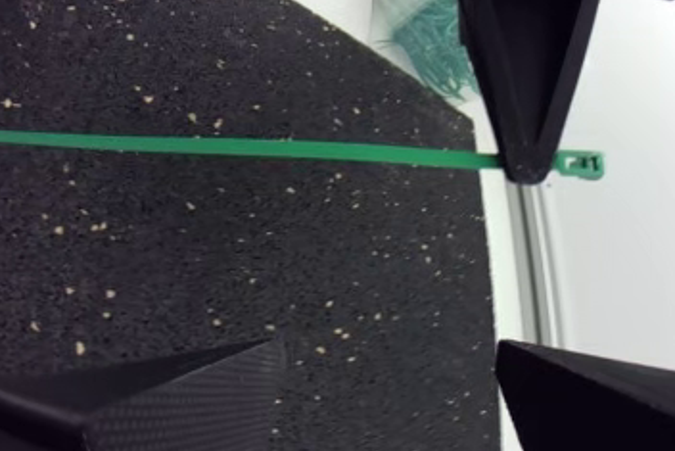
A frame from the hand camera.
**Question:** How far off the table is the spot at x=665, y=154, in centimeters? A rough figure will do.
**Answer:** Its height is 20 centimeters.

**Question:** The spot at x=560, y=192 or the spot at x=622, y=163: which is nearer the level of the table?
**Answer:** The spot at x=560, y=192 is lower.

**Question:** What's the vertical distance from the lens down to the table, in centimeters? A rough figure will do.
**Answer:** The camera is at 23 centimeters.

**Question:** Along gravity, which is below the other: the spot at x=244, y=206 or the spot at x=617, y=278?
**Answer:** The spot at x=244, y=206 is lower.

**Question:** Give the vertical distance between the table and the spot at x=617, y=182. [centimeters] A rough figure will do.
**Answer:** Its height is 12 centimeters.

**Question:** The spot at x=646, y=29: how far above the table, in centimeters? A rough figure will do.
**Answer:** It's 24 centimeters up.

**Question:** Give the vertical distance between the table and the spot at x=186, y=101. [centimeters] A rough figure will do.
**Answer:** Its height is 0 centimeters.

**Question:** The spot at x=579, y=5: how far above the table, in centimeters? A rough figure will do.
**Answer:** Its height is 22 centimeters.

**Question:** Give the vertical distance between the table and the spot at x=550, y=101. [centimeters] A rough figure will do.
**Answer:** Its height is 20 centimeters.

